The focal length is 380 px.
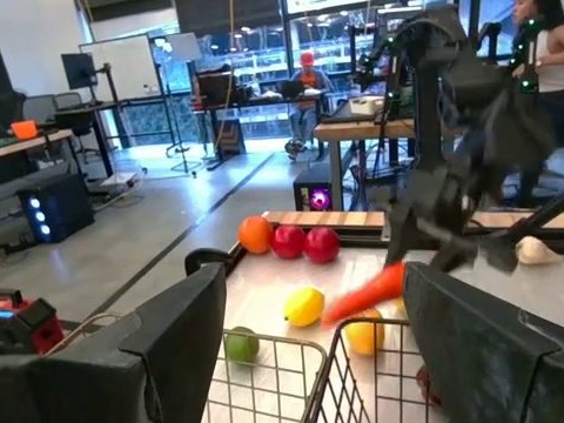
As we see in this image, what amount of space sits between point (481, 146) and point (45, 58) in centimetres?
542.3

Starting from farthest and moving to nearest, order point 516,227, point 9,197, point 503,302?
point 9,197, point 516,227, point 503,302

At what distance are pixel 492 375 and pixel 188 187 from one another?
4.149 m

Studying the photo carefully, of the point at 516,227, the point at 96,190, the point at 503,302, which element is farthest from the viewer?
the point at 96,190

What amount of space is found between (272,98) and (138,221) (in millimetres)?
1743

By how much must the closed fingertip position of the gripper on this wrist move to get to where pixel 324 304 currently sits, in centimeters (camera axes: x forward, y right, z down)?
(47.8, 5.7, 12.4)

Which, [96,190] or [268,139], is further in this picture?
[268,139]

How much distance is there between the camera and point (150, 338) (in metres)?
0.062

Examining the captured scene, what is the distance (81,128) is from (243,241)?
3535 millimetres

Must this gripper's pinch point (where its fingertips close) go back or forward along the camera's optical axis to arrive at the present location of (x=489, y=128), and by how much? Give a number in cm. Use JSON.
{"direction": "forward", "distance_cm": 27.6}

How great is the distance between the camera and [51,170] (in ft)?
10.902

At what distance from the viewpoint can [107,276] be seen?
8.071 feet

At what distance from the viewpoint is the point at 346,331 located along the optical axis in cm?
51.6

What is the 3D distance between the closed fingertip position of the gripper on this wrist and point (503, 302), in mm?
48

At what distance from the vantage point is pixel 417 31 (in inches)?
24.04

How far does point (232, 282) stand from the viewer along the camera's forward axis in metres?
0.714

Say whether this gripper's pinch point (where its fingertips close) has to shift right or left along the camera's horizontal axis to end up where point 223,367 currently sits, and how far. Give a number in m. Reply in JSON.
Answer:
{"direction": "left", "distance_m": 0.089}

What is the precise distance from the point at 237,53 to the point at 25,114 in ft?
7.907

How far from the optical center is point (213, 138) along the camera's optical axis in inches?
187.95

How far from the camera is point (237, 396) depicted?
18.34 inches

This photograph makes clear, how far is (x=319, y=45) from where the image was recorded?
4.411m

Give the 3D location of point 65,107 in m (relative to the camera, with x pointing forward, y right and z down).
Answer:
(3.779, -2.178, -1.043)

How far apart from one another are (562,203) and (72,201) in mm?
3414

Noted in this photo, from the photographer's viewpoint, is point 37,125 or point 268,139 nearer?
point 37,125

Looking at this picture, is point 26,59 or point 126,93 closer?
point 26,59

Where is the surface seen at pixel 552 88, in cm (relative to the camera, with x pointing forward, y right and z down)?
(210.1, 149.7, -67.9)

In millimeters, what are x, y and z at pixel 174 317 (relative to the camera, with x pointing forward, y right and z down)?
(70, -20, 20)
